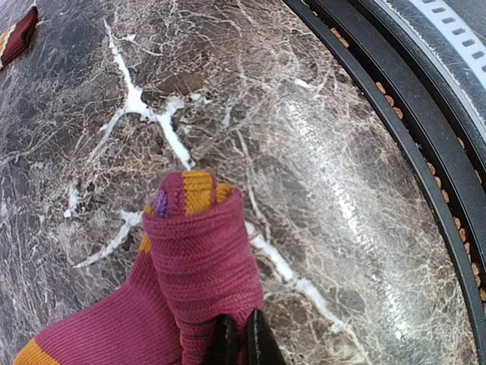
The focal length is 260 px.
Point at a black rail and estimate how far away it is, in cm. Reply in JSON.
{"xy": [370, 60], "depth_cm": 12.4}
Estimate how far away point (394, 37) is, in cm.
12.4
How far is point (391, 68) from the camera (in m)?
0.119
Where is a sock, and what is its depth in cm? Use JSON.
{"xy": [205, 265], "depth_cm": 8.3}
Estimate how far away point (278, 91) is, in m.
0.126
